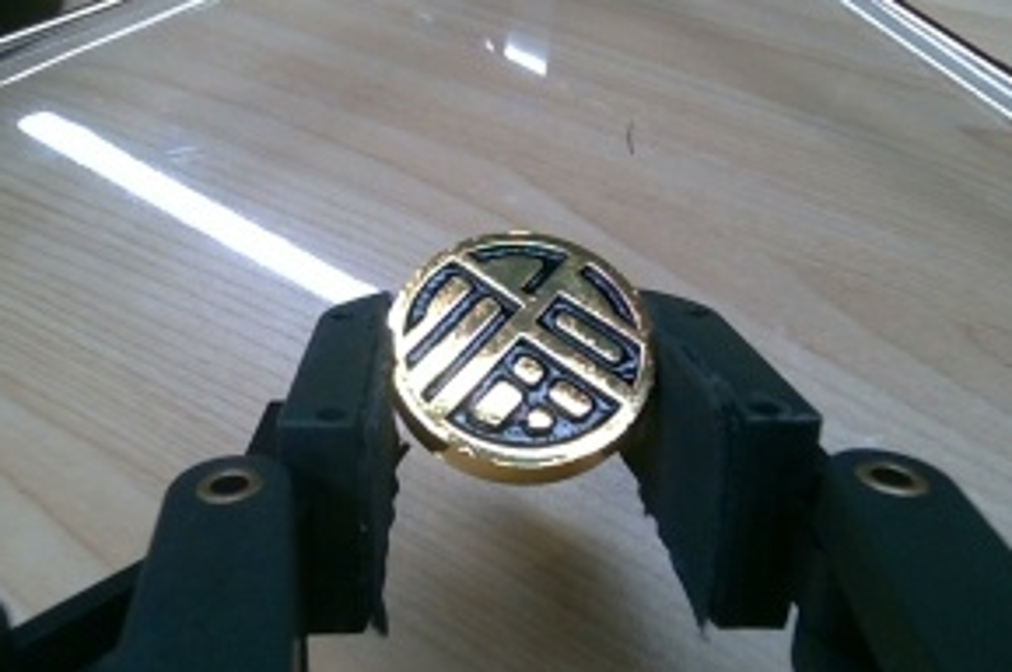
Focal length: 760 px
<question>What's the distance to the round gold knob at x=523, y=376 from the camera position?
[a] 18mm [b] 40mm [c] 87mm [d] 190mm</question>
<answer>c</answer>
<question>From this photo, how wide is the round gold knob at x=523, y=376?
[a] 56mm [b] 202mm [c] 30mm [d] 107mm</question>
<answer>c</answer>
